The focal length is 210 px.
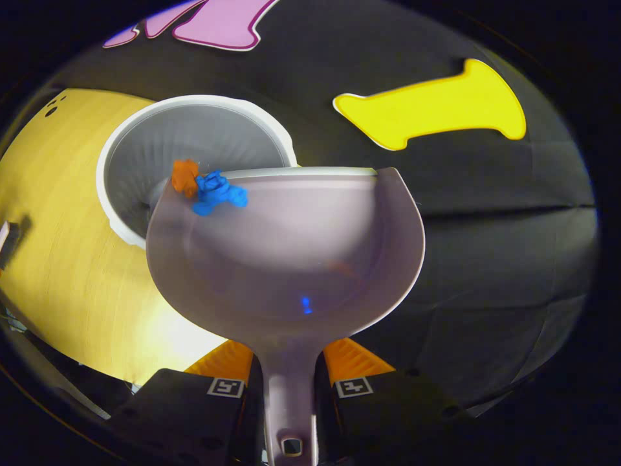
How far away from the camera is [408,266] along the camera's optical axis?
140 mm

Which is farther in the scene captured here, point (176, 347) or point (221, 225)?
point (176, 347)

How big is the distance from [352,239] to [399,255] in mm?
45

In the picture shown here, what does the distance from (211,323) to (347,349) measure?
89mm

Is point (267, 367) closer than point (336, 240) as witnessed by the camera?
Yes

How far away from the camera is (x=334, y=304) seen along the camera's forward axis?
0.513 feet

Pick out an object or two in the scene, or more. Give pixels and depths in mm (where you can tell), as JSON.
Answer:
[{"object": "lilac dustpan", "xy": [287, 252], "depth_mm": 173}, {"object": "white ribbed garbage bin", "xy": [177, 149]}, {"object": "orange scrap", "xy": [185, 176]}, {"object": "blue scrap", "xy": [217, 193]}]

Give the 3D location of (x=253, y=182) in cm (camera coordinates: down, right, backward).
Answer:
(-5.3, -5.1, -17.7)

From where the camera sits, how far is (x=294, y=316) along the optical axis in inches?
5.82

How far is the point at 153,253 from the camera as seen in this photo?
121 mm

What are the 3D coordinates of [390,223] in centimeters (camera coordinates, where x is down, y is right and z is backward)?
(-1.0, 7.2, -17.5)

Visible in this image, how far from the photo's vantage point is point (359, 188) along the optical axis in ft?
0.61

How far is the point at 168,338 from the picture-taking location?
0.27 m

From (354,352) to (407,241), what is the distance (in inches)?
4.02

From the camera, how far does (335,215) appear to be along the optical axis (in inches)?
7.17

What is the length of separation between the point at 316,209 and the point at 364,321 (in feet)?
0.37

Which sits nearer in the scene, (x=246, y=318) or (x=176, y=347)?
(x=246, y=318)

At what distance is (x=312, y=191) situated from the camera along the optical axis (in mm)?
182
